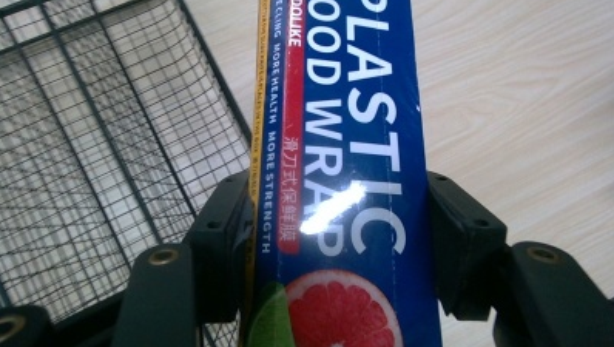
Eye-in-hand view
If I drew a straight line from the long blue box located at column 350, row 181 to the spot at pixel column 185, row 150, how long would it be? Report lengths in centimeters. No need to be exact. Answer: 27 centimeters
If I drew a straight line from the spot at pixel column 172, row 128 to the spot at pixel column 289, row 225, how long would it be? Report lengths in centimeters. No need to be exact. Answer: 28 centimeters
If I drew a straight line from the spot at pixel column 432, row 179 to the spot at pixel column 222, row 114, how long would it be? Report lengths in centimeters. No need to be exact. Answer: 27 centimeters
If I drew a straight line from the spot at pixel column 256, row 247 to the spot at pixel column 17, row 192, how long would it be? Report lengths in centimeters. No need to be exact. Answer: 33 centimeters
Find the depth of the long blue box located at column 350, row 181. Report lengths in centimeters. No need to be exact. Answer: 9 centimeters
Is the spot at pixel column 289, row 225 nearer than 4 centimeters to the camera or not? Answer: no
